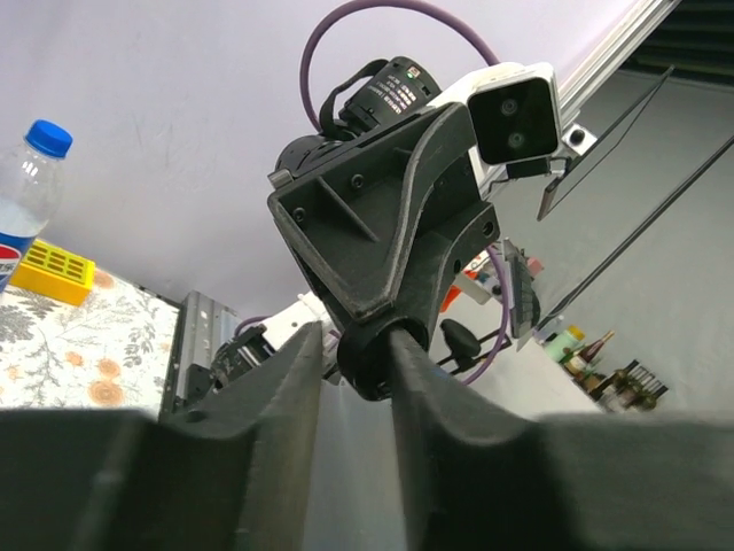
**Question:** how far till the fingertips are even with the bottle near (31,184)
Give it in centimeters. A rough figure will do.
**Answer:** Around 22 centimeters forward.

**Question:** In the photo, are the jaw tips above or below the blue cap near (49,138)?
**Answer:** In the photo, the jaw tips are below the blue cap near (49,138).

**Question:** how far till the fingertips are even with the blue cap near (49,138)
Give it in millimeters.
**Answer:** That'd be 243 millimeters.

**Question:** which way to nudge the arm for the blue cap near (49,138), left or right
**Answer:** Left, judging by the image.

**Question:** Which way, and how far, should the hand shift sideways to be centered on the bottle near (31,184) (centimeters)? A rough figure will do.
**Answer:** Maybe 28 centimeters left.

